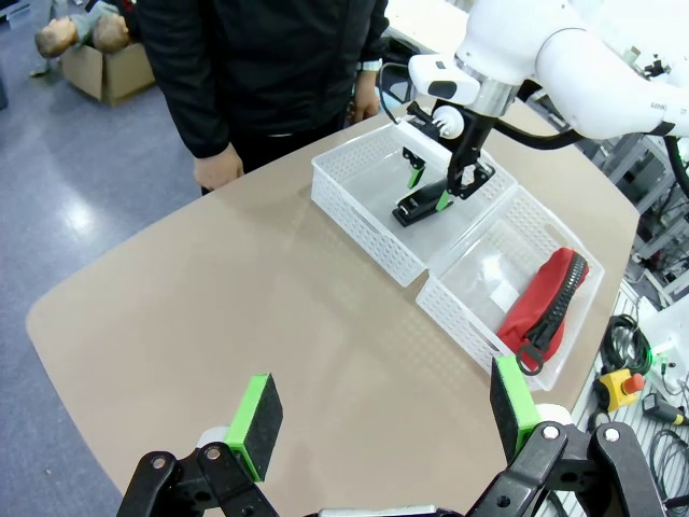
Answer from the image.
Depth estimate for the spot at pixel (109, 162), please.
1.625 metres.
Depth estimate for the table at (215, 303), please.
0.451 metres.
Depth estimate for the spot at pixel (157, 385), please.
0.381 metres.
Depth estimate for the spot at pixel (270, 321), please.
0.457 metres.
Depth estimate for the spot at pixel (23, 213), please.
1.371 metres.
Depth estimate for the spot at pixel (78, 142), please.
1.643 metres.
